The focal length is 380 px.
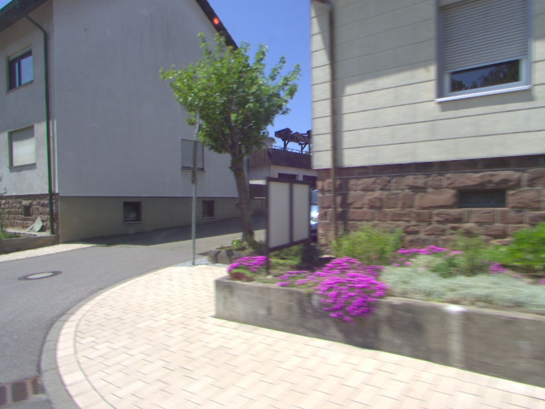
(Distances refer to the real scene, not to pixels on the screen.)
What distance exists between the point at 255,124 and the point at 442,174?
424cm

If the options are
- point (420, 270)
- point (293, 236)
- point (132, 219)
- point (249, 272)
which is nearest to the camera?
point (420, 270)

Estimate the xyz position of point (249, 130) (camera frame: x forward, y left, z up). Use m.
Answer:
(8.81, 0.51, 1.64)

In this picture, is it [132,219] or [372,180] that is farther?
[132,219]

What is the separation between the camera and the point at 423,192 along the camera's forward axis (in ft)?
18.3

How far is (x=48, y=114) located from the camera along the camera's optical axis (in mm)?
13384

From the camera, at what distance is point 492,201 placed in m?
5.17

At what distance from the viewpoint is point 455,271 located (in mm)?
4057

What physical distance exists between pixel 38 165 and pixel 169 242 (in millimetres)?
5646

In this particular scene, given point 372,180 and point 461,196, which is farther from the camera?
point 372,180

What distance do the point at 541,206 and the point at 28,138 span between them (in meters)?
16.1

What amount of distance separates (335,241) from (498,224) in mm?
2236

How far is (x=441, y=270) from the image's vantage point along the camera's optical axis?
12.5 ft

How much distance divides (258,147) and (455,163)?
4836 millimetres

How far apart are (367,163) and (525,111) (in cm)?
229

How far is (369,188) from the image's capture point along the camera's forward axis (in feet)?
20.1

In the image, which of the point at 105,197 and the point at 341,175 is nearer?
the point at 341,175

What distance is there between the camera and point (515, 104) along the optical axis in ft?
15.6

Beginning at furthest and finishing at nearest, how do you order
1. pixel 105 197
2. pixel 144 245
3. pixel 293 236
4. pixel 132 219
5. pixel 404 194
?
pixel 132 219 > pixel 105 197 > pixel 144 245 > pixel 404 194 > pixel 293 236

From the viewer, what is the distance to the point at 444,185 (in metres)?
5.37

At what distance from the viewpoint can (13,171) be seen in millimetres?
15305

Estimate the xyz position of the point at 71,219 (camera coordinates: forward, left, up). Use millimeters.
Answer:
(13317, 6666, -486)

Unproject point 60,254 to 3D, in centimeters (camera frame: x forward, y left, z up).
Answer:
(1122, 591, -136)
